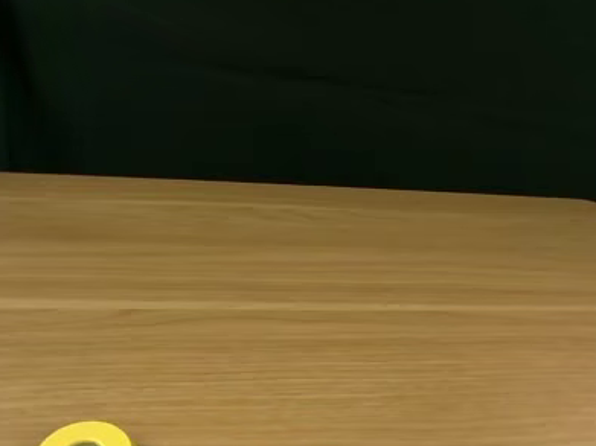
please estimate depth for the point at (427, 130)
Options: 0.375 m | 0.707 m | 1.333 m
0.707 m
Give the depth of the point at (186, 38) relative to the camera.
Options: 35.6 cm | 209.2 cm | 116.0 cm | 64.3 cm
64.3 cm
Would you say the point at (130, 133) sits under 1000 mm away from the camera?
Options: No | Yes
Yes
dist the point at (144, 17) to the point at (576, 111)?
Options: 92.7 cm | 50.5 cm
50.5 cm
